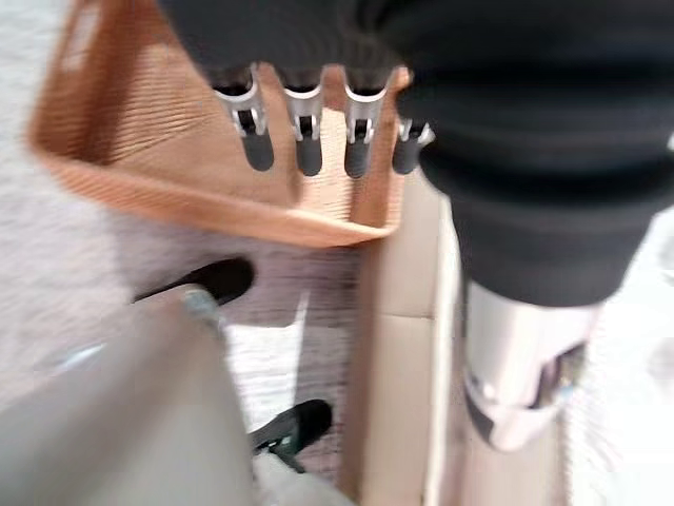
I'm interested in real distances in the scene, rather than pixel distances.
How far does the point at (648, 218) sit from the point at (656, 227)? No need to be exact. Roughly 36 cm
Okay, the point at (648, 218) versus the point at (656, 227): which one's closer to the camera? The point at (648, 218)
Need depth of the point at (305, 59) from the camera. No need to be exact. Roughly 9 cm
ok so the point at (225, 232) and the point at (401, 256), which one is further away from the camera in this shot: The point at (225, 232)
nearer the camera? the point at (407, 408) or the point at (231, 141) The point at (407, 408)
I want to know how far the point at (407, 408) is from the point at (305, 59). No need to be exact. Roughly 42 cm
